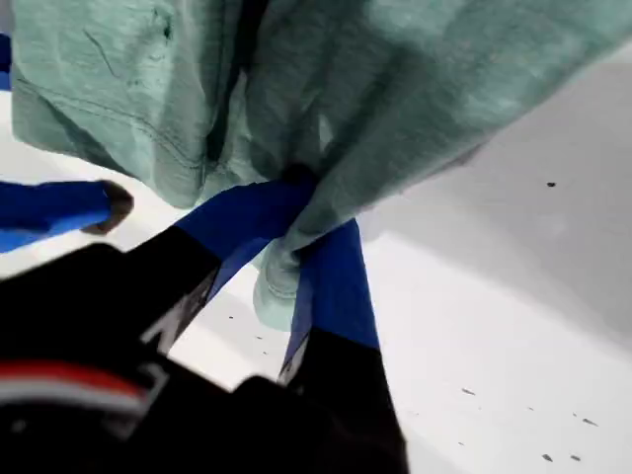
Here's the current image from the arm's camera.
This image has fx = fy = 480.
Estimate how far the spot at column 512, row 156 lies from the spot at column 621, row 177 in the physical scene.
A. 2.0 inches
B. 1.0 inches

B.

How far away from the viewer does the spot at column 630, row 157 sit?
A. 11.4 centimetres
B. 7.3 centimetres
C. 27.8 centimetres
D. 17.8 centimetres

A.

